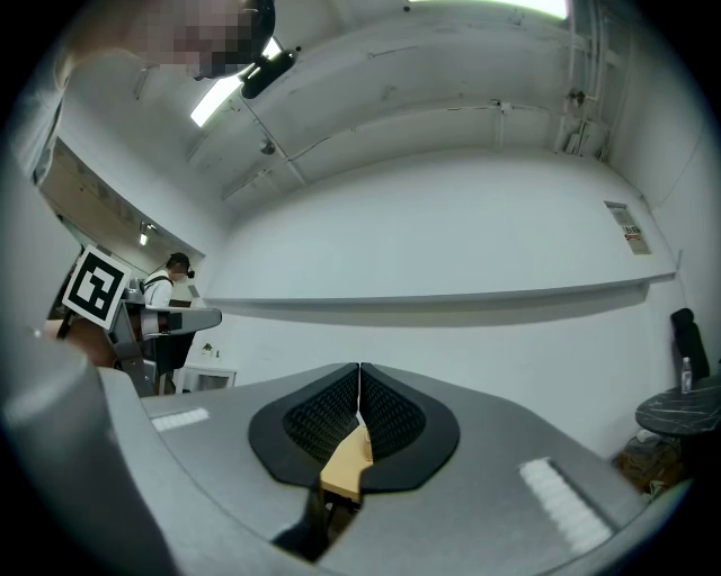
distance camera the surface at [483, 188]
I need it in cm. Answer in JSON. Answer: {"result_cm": 105.3}
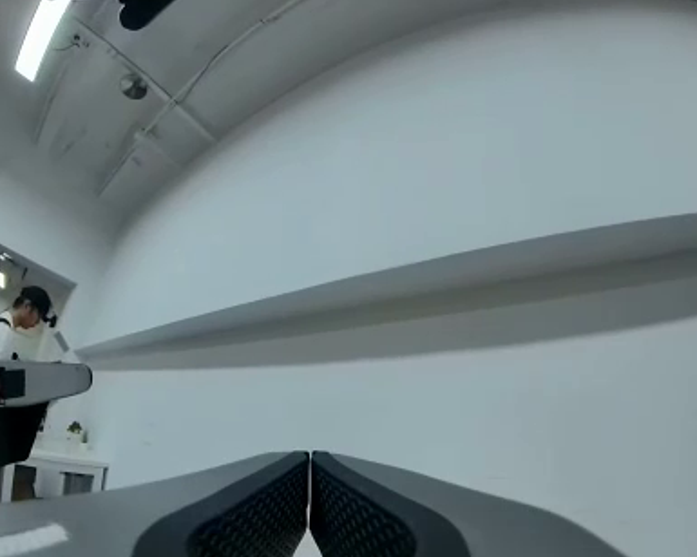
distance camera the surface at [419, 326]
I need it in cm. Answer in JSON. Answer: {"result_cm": 67.7}
